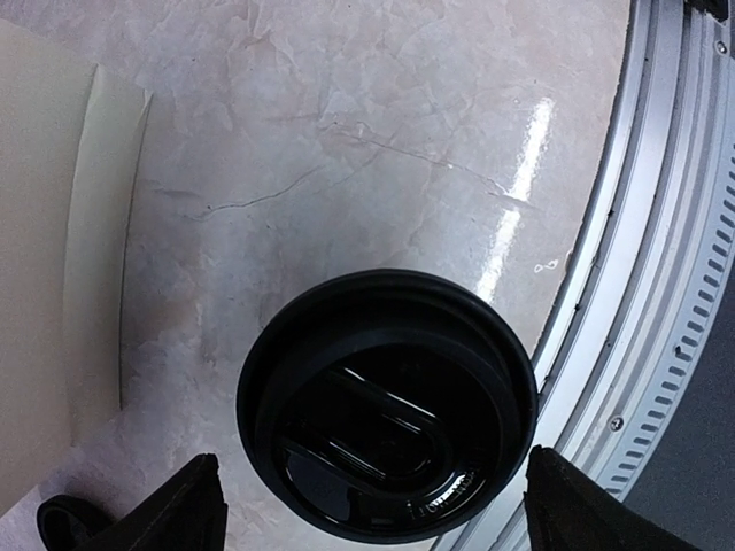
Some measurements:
nearest pick (the surface at (84, 278), the black lid at (387, 402)): The black lid at (387, 402)
the surface at (353, 285) depth from viewpoint: 104 mm
the surface at (91, 110) range from camera: 151 mm
the surface at (477, 381) camera range: 97 mm
camera-to-surface at (719, 311) distance: 208 mm
measured depth of the surface at (126, 220): 212 mm
distance from the surface at (597, 465) to the black lid at (387, 402): 221 mm
